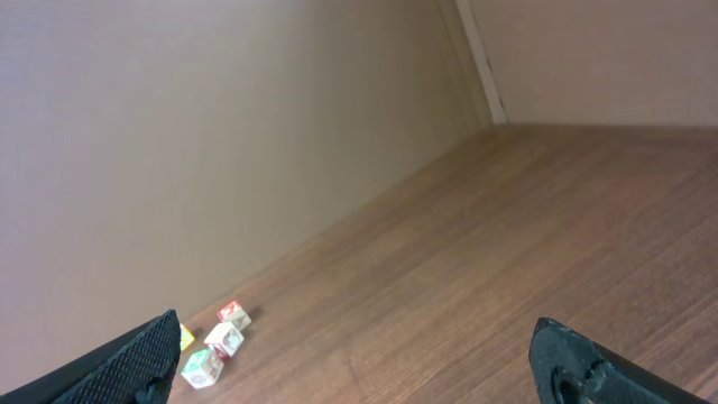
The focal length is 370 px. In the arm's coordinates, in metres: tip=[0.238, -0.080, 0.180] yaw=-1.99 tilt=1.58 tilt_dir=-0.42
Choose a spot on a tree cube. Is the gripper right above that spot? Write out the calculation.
Tree cube: at (203, 368)
Spot straight below the gripper: below the picture
Offset right in the picture ≈ -0.277 m
Offset up in the picture ≈ 0.227 m
Picture right, in the arm's axes = (cos(yaw), sin(yaw)) = (cos(-1.99), sin(-1.99)) = (-0.407, -0.913)
Picture up, in the arm's axes = (-sin(yaw), cos(yaw)) = (0.913, -0.407)
Move = offset right × picture right + offset up × picture up = -0.277 × (-0.407, -0.913) + 0.227 × (0.913, -0.407) = (0.320, 0.161) m
Goal = tip + move = (0.238, -0.080) + (0.320, 0.161) = (0.558, 0.081) m
Distance to move = √(0.320² + 0.161²) = 0.358 m
Lined up (within 0.02 m)? 0.358 ≥ 0.02, so no
